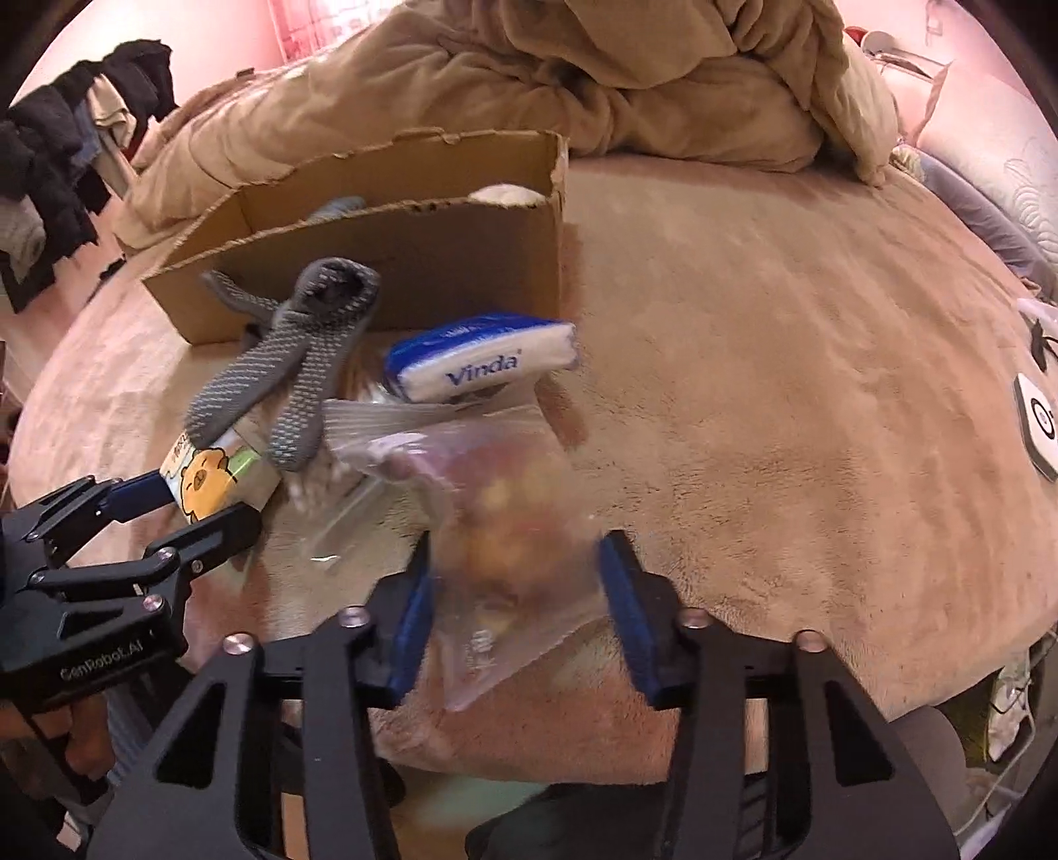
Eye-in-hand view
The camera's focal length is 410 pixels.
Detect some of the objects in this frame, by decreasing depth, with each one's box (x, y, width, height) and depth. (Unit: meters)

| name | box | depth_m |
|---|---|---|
| gray knit glove | [185, 257, 194, 215] | 0.145 |
| open cardboard box | [144, 130, 423, 214] | 0.136 |

